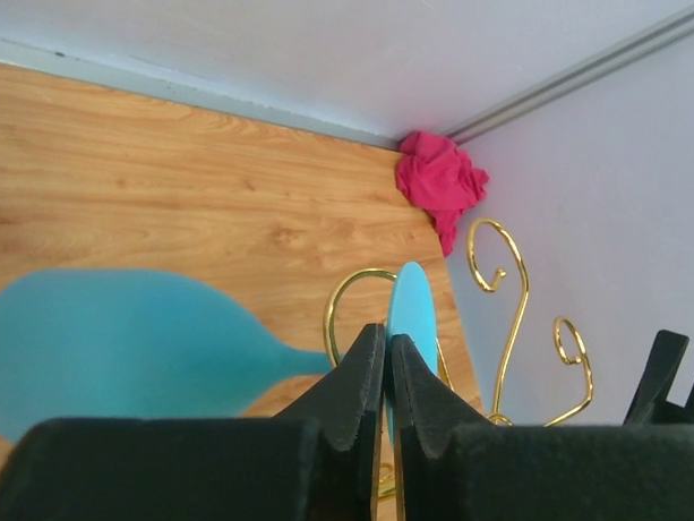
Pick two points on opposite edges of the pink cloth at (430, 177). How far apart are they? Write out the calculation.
Actual span ≈ 15.9 cm
Endpoints: (401, 146), (463, 212)
Span in pixels = √((463 - 401)² + (212 - 146)²) = 91 px
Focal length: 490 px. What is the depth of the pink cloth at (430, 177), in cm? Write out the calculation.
Depth = focal length · actual span / span in pixels = 490 · 15.9 / 91 = 85.6 cm
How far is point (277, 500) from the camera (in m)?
0.031
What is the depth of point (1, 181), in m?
0.381
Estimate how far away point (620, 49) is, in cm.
72.5
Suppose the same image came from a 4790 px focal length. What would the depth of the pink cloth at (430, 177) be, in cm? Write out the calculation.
Depth = focal length · actual span / span in pixels = 4790 · 15.9 / 91 = 836.9 cm
